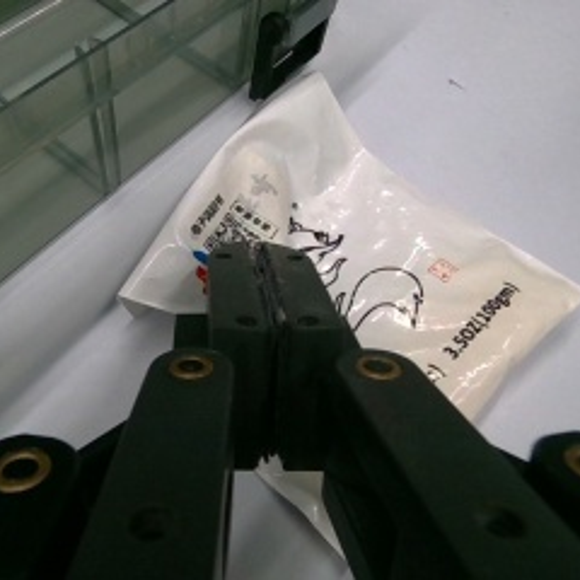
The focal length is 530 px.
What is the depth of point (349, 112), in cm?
14.5
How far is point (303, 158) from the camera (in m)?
0.121
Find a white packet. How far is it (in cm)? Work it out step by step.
Location: (448, 298)
Edges: (203, 174), (484, 403)
Size in the image = sqrt((484 - 203)^2 + (403 - 174)^2) = 362 px
Physical size ≈ 7.4 cm
Depth = focal length * physical size / size in the image = 530 * 7.4 / 362 = 10.8 cm
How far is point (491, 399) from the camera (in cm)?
11.1
